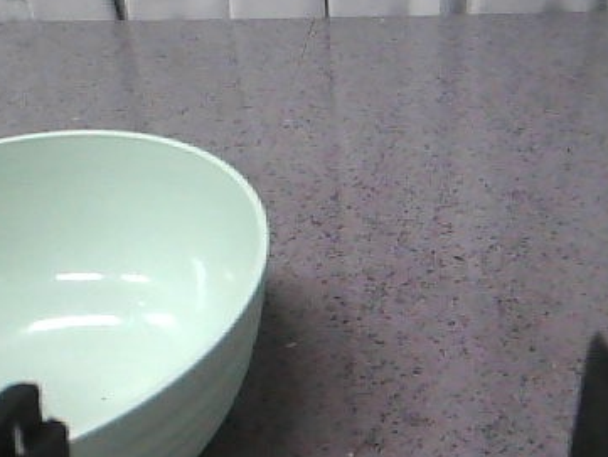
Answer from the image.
**Tell me the distance from the viewpoint to pixel <485, 194>. Answer in centimeters. Tell me briefly.**
Along the camera's viewing axis, pixel <485, 194> is 50 cm out.

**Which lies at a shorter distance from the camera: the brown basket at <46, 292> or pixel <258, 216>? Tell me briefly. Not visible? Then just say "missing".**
missing

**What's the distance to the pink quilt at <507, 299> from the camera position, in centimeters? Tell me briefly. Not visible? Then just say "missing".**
missing

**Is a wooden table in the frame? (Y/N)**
N

